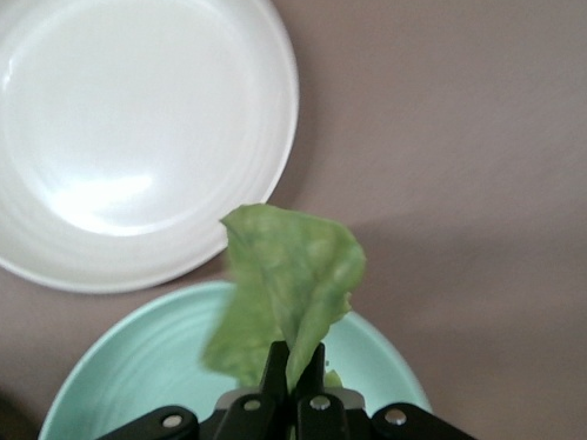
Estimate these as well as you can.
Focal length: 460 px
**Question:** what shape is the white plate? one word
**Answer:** Round

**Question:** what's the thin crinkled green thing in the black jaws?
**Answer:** It looks like a lettuce leaf.

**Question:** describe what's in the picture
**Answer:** A black gripper holds a green leaf over a mint plate, with a white plate beside it on a brownish surface.

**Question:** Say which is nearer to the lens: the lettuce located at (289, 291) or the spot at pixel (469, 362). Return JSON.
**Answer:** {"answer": "lettuce located at (289, 291)"}

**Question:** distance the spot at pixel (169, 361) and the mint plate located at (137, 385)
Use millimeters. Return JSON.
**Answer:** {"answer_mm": 19}

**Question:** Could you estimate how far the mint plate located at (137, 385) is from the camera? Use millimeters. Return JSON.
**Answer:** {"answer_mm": 237}

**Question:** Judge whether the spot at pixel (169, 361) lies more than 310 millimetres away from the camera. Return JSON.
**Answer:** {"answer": false}

